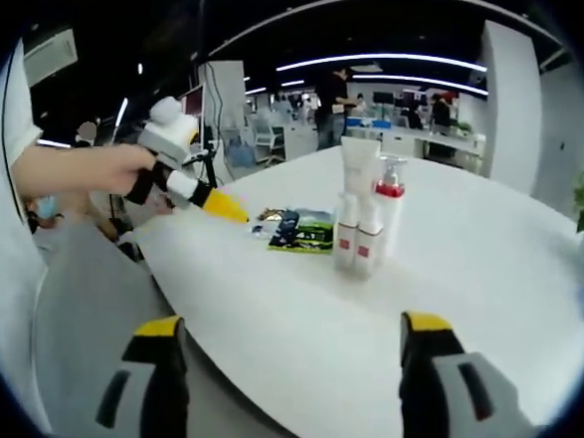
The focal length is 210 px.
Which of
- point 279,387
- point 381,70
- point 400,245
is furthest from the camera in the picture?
point 381,70

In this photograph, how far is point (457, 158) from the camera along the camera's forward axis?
88.90 inches

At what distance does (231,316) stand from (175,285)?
126 millimetres

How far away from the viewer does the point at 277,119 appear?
3.164 m

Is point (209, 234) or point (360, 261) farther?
point (209, 234)

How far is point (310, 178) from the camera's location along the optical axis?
0.690 metres

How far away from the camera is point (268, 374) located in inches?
6.80

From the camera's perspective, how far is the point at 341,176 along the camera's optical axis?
0.695 meters

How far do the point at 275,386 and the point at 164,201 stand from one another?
10.36 inches

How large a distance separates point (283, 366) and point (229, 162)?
3.864 m

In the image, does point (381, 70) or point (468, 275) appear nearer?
point (468, 275)

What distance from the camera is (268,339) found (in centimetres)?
21.4

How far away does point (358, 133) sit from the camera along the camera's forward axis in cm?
247.0

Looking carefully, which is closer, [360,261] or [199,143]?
[360,261]

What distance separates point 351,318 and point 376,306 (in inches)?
1.55

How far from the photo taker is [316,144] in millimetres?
2835

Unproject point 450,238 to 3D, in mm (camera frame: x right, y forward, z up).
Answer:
(329, 342, -38)

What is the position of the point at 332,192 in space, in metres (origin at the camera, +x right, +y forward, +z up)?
(0.113, 0.572, 0.074)

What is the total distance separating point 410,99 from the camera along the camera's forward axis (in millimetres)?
3531

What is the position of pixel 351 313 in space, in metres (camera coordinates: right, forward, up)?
(0.075, 0.237, -0.118)

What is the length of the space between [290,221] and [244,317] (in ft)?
0.789

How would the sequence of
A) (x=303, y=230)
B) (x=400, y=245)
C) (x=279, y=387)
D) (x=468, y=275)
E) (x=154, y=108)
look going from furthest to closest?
(x=303, y=230) > (x=400, y=245) > (x=468, y=275) > (x=154, y=108) > (x=279, y=387)

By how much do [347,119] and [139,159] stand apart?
2674 millimetres
